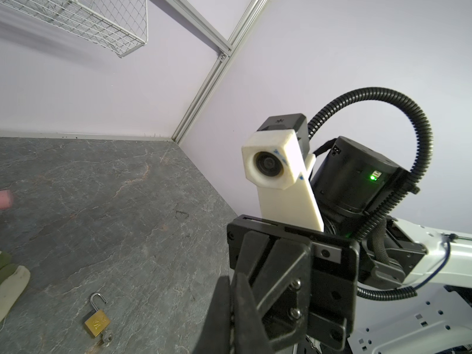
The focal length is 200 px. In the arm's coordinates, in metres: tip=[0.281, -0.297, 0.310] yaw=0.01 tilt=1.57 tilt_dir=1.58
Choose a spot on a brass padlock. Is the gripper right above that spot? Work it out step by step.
Brass padlock: at (96, 321)
Where the gripper would land: below the image
Gap right in the image ~ -0.027 m
Gap up in the image ~ 0.104 m
Image right, in the arm's axes = (cos(yaw), sin(yaw)) = (cos(0.01), sin(0.01)) = (1.000, 0.010)
Image up, in the arm's axes = (-sin(yaw), cos(yaw)) = (-0.010, 1.000)
Move = gap right * image right + gap up * image up = -0.027 * (1.000, 0.010) + 0.104 * (-0.010, 1.000) = (-0.028, 0.104) m
New position = tip + move = (0.281, -0.297) + (-0.028, 0.104) = (0.253, -0.193) m
Length of the move = sqrt((-0.028)**2 + 0.104**2) = 0.108 m
Lined up (within 0.02 m)? 0.108 >= 0.02, so no
